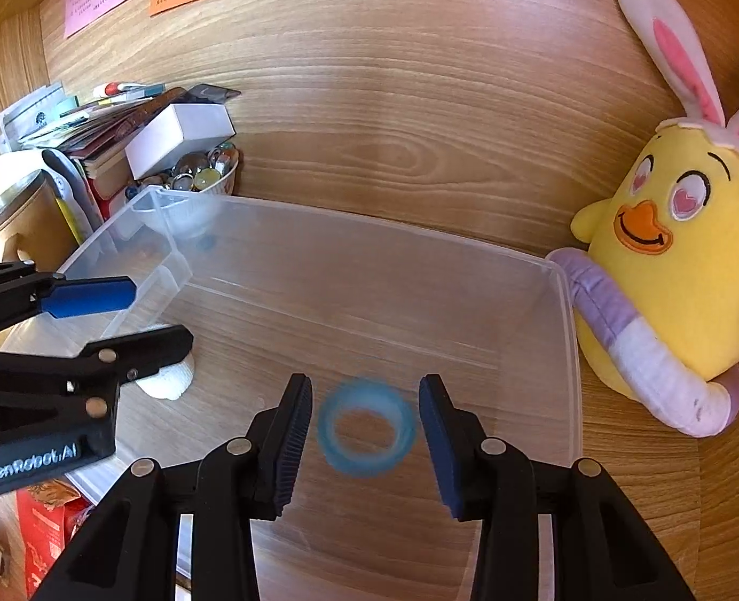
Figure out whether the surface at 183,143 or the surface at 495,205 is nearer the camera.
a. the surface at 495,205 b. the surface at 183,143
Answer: b. the surface at 183,143
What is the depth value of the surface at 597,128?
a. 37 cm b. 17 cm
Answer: b. 17 cm
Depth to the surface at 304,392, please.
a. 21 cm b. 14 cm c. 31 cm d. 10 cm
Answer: d. 10 cm
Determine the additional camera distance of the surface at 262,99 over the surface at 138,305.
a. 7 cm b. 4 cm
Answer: b. 4 cm
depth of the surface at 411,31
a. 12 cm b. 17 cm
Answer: b. 17 cm
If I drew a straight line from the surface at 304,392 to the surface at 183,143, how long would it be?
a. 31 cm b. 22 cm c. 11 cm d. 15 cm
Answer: b. 22 cm
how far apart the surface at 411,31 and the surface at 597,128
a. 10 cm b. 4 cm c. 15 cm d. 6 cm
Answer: c. 15 cm
